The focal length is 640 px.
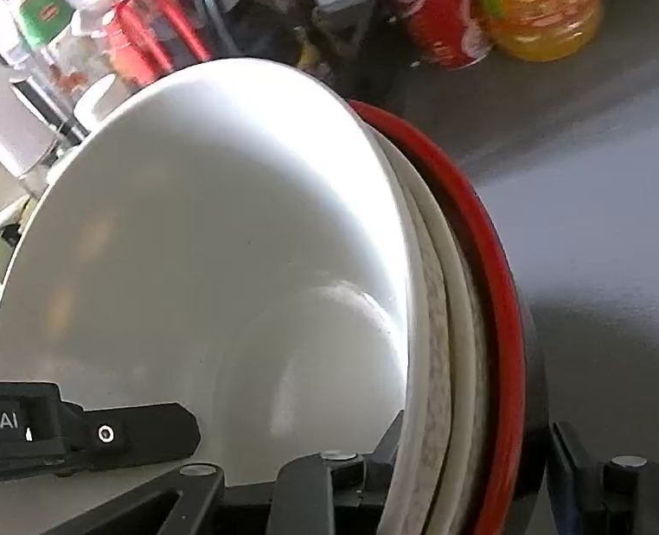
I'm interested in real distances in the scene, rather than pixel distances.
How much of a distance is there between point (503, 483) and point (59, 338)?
0.136m

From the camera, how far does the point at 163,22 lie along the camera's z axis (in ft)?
1.136

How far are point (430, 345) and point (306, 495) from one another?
0.094 feet

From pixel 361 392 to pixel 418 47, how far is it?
37.1 cm

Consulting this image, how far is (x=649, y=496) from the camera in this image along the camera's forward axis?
0.249 feet

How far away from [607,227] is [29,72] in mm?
479

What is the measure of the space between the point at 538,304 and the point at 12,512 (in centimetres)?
25.8

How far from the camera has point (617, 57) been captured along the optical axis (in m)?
0.389

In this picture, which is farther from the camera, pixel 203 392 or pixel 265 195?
pixel 203 392

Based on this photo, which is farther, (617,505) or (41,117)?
(41,117)

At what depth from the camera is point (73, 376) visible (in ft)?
0.586

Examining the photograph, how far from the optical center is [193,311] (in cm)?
19.2

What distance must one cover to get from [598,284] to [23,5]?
43.9 centimetres

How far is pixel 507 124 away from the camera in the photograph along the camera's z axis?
0.404 meters

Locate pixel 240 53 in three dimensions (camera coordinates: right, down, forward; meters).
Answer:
(-0.049, -0.109, 0.317)

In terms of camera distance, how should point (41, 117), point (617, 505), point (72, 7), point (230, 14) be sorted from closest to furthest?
point (617, 505), point (230, 14), point (72, 7), point (41, 117)

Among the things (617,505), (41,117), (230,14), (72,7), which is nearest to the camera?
(617,505)

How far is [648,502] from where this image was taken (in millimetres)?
74

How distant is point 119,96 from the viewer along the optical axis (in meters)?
0.431

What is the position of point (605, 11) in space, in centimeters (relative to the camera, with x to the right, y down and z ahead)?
(19.8, -19.6, 42.2)

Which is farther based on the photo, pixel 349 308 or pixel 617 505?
pixel 349 308

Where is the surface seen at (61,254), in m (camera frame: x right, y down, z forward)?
(-0.079, -0.004, 0.176)

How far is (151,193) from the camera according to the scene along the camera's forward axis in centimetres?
17.7
